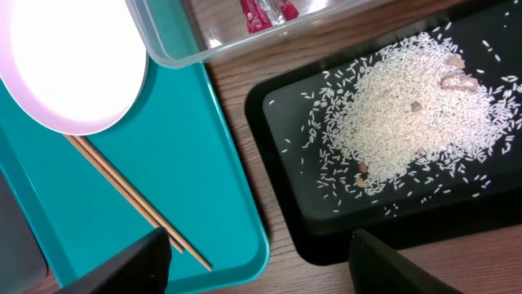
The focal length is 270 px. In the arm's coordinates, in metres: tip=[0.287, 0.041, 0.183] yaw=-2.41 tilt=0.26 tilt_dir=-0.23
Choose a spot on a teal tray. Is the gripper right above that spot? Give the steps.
Teal tray: at (167, 146)
Spot straight below the gripper: (286, 140)
Gap right in the image ≈ -0.134 m
Gap up in the image ≈ -0.013 m
Image right, in the arm's axes = (cos(yaw), sin(yaw)) = (cos(-2.41), sin(-2.41)) = (-0.744, -0.668)
Image up, in the arm's axes = (-sin(yaw), cos(yaw)) = (0.668, -0.744)
Move = gap right × image right + gap up × image up = -0.134 × (-0.744, -0.668) + (-0.013) × (0.668, -0.744) = (0.091, 0.099) m
Target = tip + move = (0.287, 0.041) + (0.091, 0.099) = (0.378, 0.140) m
Length of the move = √(0.091² + 0.099²) = 0.134 m
Lined up (within 0.02 m)? 0.134 ≥ 0.02, so no
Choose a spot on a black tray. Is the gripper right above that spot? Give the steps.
Black tray: at (453, 216)
Spot straight below the gripper: (286, 140)
Gap right in the image ≈ 0.168 m
Gap up in the image ≈ -0.067 m
Image right, in the arm's axes = (cos(yaw), sin(yaw)) = (cos(-2.41), sin(-2.41)) = (-0.744, -0.668)
Image up, in the arm's axes = (-sin(yaw), cos(yaw)) = (0.668, -0.744)
Move = gap right × image right + gap up × image up = 0.168 × (-0.744, -0.668) + (-0.067) × (0.668, -0.744) = (-0.170, -0.062) m
Target = tip + move = (0.287, 0.041) + (-0.170, -0.062) = (0.117, -0.021) m
Length of the move = √((-0.170)² + (-0.062)²) = 0.181 m
Lined up (within 0.02 m)? 0.181 ≥ 0.02, so no
